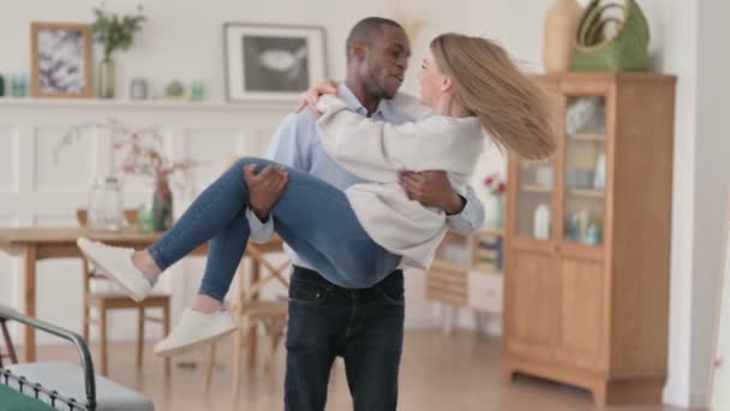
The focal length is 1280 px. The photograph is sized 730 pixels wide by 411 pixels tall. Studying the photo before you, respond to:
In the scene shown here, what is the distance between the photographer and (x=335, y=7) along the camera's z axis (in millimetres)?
8242

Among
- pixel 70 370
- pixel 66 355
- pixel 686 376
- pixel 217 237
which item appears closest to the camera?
pixel 217 237

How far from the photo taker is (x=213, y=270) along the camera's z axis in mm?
2912

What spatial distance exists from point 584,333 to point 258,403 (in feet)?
5.42

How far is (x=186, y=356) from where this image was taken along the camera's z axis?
7309 millimetres

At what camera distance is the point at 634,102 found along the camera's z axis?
20.3 feet

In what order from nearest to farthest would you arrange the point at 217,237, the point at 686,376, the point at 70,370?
the point at 217,237
the point at 70,370
the point at 686,376

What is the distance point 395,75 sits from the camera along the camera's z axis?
3.10 m

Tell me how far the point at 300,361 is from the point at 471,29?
5.66 meters

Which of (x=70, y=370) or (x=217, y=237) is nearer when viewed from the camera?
(x=217, y=237)

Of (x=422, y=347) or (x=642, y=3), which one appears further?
(x=422, y=347)

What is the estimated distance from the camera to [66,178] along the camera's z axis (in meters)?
7.71

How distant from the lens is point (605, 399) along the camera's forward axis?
6.23m

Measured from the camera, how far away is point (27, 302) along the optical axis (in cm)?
583

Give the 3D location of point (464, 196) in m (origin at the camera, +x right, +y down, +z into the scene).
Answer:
(0.24, -0.02, 3.08)

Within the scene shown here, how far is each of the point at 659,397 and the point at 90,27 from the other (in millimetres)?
3933

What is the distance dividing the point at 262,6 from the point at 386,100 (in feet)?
16.5

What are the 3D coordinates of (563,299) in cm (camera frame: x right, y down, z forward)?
(101, 48, 648)

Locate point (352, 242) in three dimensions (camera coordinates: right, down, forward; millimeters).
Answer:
(-28, 82, 2855)

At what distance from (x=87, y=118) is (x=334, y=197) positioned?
5.10 metres

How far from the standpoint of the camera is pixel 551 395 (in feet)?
21.2

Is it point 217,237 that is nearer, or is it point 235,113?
point 217,237

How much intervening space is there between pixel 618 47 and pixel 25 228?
3.02m
